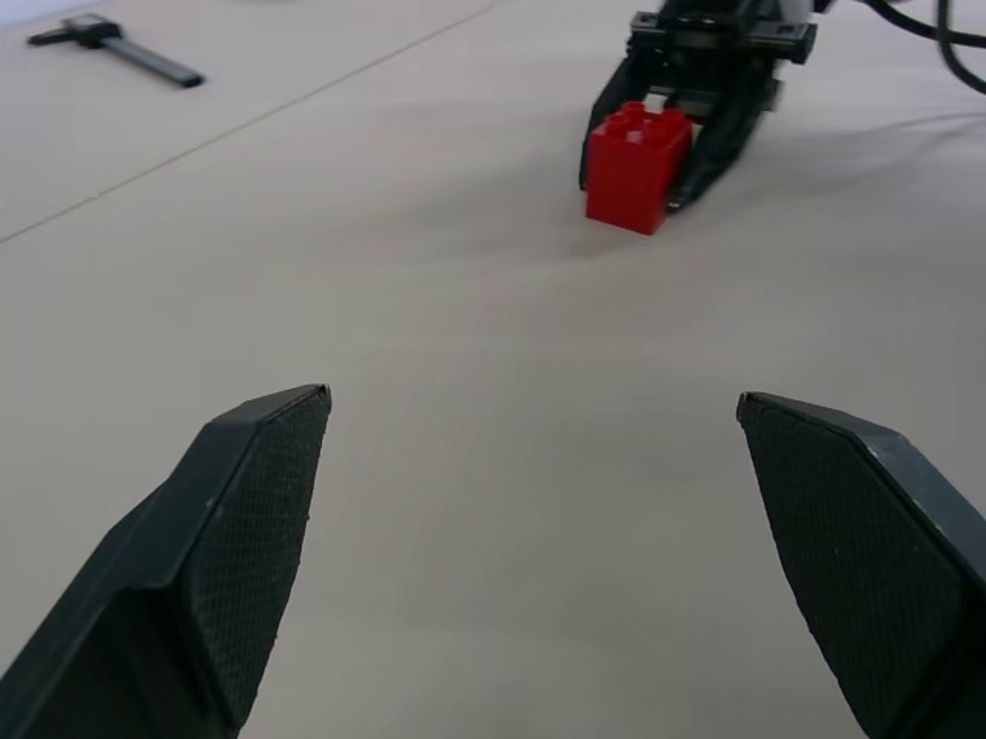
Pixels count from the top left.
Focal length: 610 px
the red cube aperture needed: 37 millimetres.
